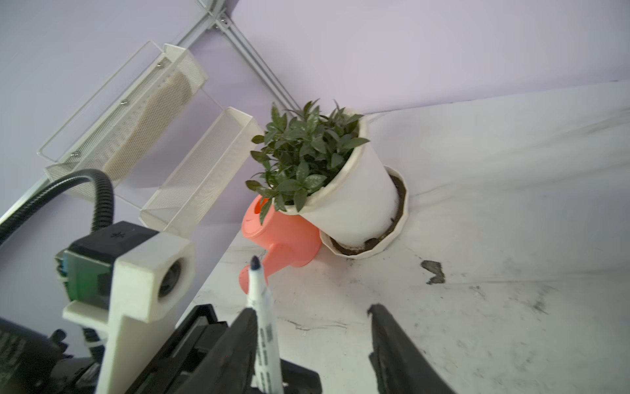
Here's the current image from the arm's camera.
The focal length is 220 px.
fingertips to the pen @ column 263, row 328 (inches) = 1.1
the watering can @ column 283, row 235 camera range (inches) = 14.1
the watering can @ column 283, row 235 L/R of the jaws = left
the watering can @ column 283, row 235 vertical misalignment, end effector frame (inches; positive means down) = 5.1
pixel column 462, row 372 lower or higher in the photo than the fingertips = lower
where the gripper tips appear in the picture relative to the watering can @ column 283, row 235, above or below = below
